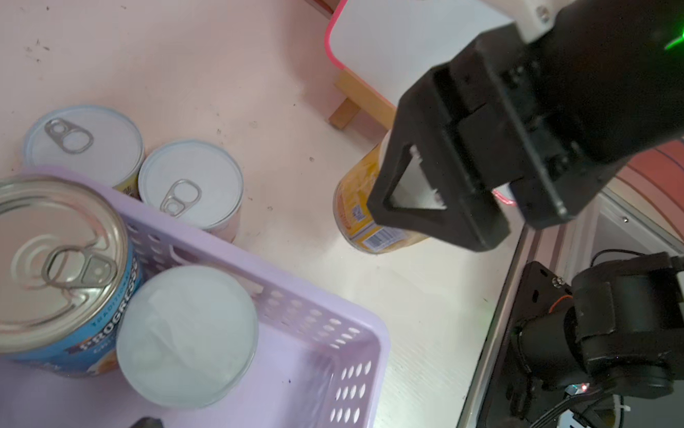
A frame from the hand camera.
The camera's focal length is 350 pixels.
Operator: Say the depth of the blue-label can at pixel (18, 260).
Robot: around 6.2 in
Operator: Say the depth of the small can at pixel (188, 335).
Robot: around 7.3 in
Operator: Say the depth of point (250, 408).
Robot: around 9.9 in
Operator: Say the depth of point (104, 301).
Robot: around 6.3 in
